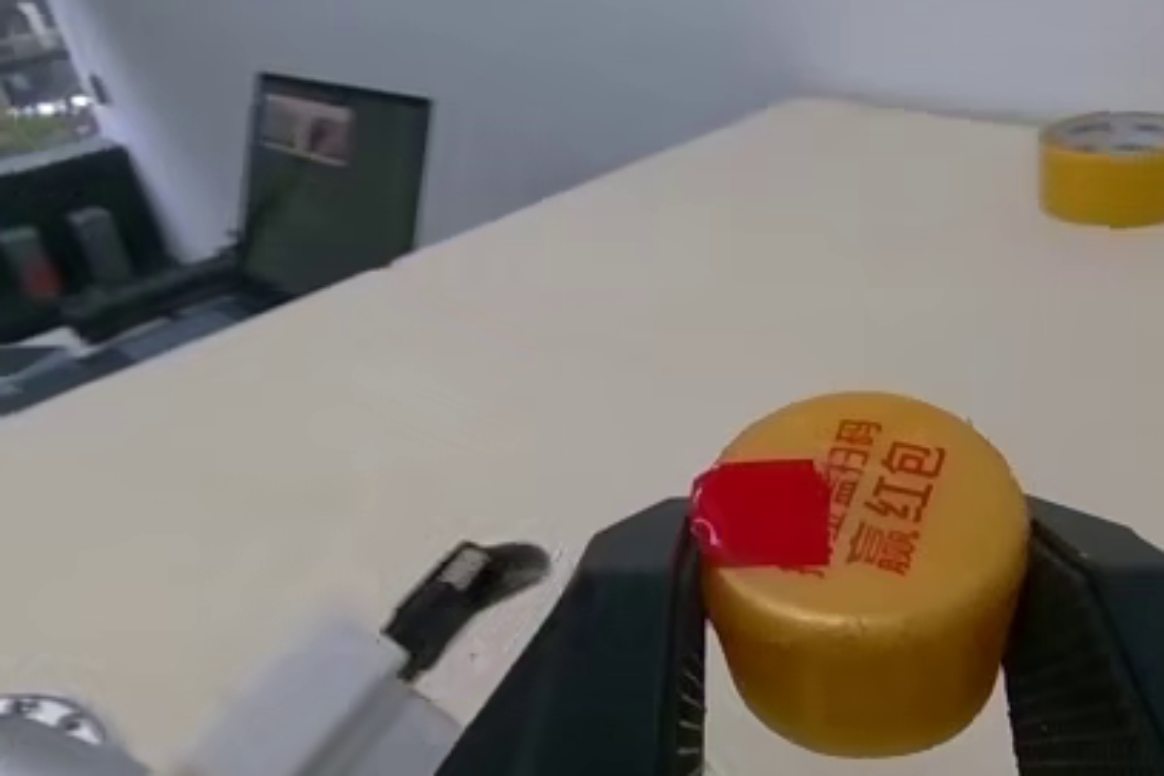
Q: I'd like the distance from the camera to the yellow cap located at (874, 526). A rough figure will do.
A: It's roughly 0.09 m from the lens.
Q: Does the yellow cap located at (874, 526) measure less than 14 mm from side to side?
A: No.
